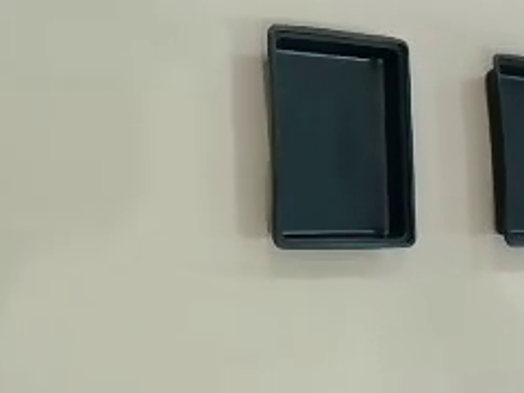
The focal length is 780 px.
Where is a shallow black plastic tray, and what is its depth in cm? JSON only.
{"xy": [335, 85], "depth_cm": 68.1}
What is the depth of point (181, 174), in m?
0.637
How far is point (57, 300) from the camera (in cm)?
60.5
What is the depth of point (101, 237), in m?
0.615
